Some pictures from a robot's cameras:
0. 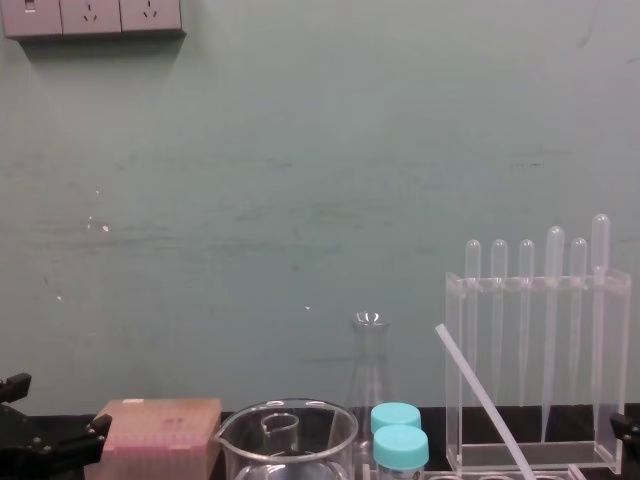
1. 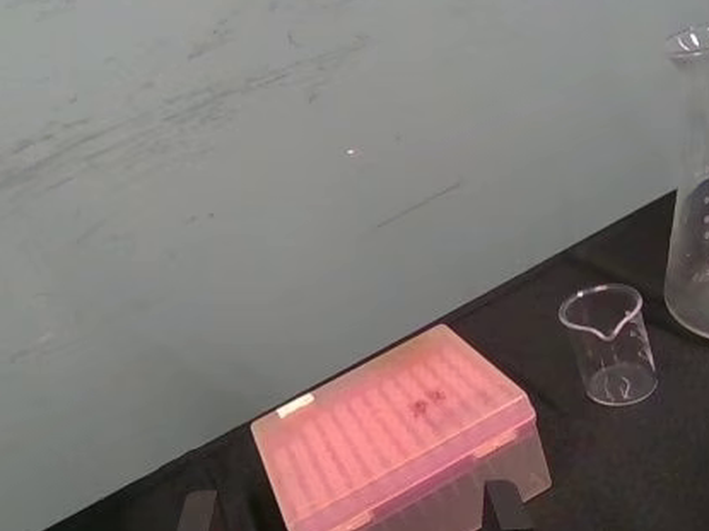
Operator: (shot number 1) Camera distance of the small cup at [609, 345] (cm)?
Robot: approximately 32.0 cm
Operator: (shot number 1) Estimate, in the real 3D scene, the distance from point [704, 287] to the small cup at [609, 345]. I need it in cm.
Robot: approximately 6.3 cm
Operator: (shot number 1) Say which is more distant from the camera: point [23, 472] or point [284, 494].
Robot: point [23, 472]
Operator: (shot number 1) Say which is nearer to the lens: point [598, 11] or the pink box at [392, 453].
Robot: the pink box at [392, 453]
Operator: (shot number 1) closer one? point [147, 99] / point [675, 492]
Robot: point [675, 492]
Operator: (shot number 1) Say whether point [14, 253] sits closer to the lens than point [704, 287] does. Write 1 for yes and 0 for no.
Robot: 0
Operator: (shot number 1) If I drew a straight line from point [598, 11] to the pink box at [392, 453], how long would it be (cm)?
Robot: approximately 57.7 cm
